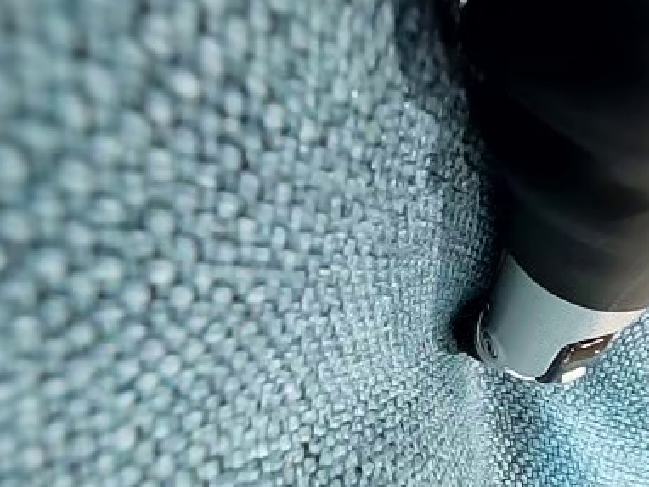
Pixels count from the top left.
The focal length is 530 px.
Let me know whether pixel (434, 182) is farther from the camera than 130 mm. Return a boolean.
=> False
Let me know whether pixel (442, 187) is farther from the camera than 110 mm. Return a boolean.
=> False
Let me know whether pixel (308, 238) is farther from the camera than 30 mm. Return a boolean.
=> True
